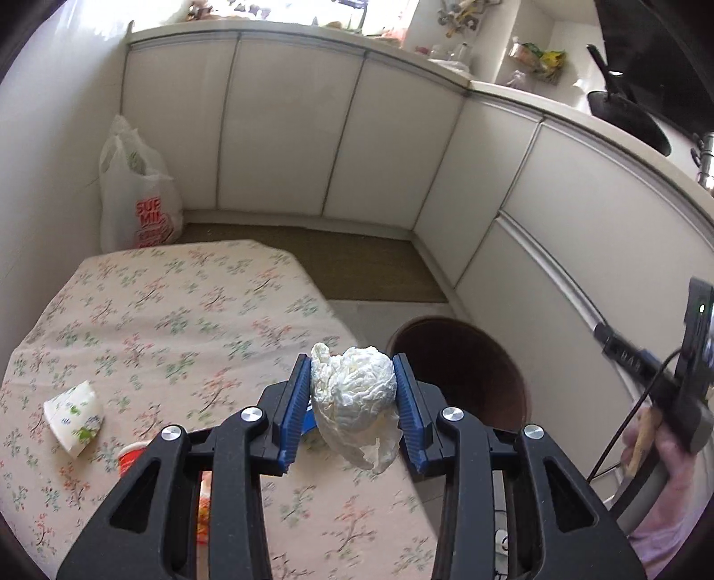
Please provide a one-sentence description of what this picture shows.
A gripper with two blue-padded jaws holds a crumpled white object in a kitchen, near a patterned table and a dark brown bin, with pale cabinets behind.
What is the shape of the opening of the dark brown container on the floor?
The opening of the container is round.
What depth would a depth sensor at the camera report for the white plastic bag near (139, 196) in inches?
23.3
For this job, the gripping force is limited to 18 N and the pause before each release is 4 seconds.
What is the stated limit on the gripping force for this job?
The gripping force is limited to 18 N.
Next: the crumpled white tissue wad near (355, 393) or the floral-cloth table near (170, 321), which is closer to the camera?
crumpled white tissue wad
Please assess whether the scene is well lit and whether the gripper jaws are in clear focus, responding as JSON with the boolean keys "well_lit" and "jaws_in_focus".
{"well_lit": true, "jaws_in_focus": true}
